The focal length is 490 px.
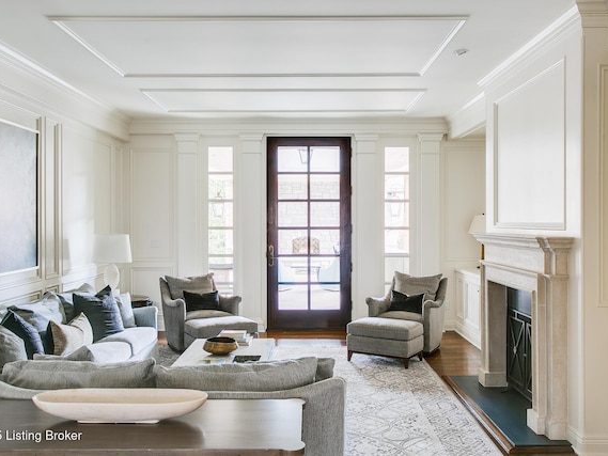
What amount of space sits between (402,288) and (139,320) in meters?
2.88

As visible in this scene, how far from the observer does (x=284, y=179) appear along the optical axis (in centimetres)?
659

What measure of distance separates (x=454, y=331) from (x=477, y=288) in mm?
1000

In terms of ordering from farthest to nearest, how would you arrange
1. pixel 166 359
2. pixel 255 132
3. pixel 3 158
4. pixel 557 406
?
pixel 255 132
pixel 166 359
pixel 3 158
pixel 557 406

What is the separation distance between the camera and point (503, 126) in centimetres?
415

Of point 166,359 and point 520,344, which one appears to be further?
point 166,359

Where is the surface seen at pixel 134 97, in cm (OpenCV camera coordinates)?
(-181, -139, 524)

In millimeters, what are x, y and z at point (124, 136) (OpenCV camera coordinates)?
(-2299, -1177, 6284)

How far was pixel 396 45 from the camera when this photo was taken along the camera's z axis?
3659mm

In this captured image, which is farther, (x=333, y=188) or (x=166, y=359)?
(x=333, y=188)

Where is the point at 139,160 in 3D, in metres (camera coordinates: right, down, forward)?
(-2.18, -0.89, 6.51)

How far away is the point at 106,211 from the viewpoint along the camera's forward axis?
6.06 m

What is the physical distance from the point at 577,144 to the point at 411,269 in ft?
12.0

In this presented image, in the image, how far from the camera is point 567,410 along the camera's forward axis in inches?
126

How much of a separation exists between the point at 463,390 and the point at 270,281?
10.1ft

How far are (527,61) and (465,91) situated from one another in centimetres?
133

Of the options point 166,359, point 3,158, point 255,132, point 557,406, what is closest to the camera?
point 557,406

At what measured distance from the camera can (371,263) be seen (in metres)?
6.48

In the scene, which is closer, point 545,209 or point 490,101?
point 545,209

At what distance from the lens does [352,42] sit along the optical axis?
11.8 ft

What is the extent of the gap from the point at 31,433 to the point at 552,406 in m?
3.03

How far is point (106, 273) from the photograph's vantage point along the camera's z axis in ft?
17.6

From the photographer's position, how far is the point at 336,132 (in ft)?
21.3
